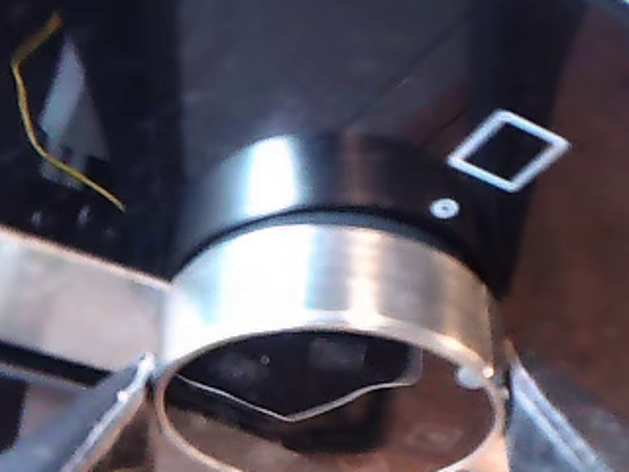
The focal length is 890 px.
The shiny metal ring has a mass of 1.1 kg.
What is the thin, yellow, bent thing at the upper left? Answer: A thin yellow strand or line
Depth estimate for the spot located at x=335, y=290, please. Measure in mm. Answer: Depth: 107 mm.
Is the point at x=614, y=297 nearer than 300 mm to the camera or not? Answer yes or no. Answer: Yes.
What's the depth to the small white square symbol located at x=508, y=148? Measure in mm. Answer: Estimated at 111 mm.
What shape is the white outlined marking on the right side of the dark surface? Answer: It is a four-sided outline, like a tilted square.
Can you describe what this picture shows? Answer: A close-up shows a shiny metallic ring in front of a glossy dark surface with white markings and a yellow strand, with gripper fingers at the lower edges.
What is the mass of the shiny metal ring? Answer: The shiny metal ring has a mass of 1.1 kg.
